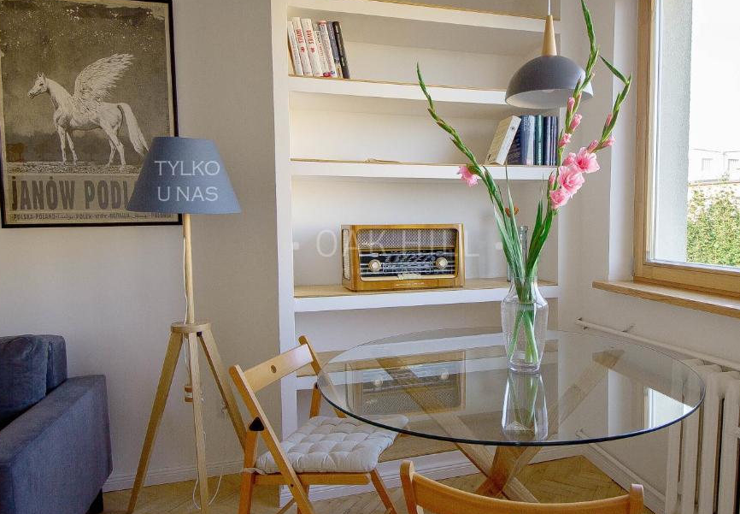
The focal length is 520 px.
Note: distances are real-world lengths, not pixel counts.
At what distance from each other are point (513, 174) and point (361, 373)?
4.43 ft

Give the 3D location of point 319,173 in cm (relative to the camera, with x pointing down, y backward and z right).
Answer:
(-38, -233, -23)

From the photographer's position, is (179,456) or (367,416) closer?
(367,416)

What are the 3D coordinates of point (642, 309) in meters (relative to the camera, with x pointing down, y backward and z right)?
(0.23, -2.26, 1.22)

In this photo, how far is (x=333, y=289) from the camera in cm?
257

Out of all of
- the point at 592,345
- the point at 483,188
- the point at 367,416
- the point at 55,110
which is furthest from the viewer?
the point at 483,188

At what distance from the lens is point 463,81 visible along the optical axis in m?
2.82

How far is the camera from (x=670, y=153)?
7.54ft

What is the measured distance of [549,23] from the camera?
1.64 meters

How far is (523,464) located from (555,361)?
1.26ft

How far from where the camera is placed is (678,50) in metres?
2.24

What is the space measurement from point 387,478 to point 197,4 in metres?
2.47

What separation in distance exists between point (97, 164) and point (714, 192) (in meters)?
2.71

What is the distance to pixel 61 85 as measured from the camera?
243 centimetres

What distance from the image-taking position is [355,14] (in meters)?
2.37

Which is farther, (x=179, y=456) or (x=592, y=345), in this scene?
(x=179, y=456)

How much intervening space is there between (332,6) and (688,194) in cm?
177

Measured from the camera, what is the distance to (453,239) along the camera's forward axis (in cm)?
259

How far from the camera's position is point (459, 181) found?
2724 millimetres

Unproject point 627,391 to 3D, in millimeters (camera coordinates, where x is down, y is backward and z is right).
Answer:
(393, -1479, 755)

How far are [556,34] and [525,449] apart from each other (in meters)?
2.09

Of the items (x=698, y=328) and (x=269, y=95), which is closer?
(x=698, y=328)

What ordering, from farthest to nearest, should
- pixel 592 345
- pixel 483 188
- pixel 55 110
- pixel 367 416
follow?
pixel 483 188 → pixel 55 110 → pixel 592 345 → pixel 367 416
